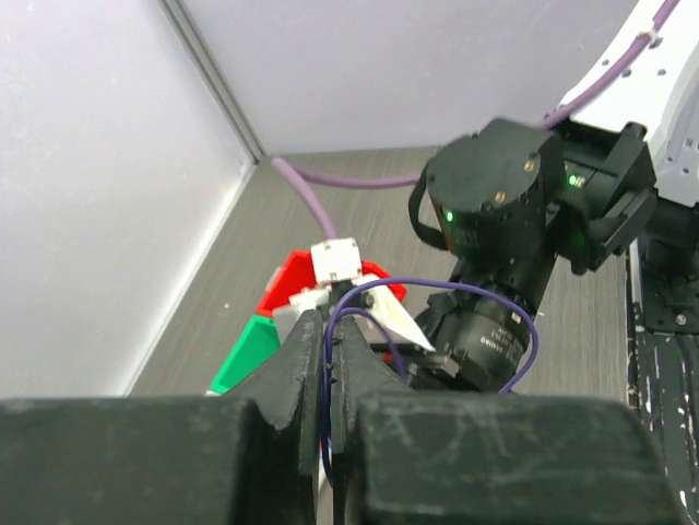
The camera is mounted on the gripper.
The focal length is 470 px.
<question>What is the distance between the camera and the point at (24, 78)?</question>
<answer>24.5 inches.</answer>
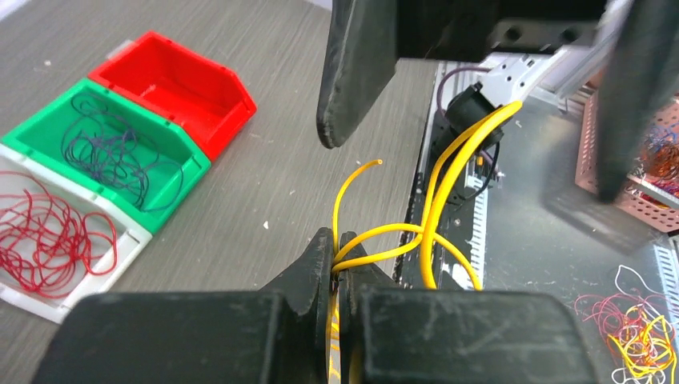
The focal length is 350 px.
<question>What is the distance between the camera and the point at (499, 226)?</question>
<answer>22.6 inches.</answer>
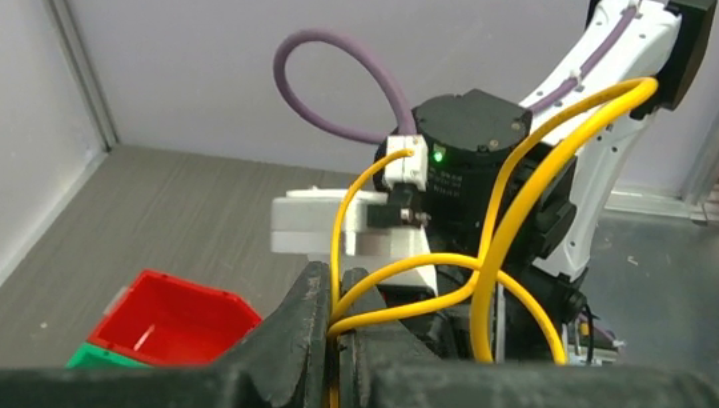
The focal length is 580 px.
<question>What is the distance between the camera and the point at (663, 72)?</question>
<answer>19.4 inches.</answer>
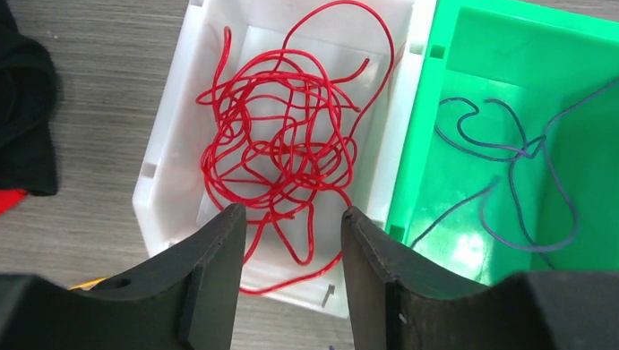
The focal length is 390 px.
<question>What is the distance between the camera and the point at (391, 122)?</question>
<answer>7.3 inches.</answer>
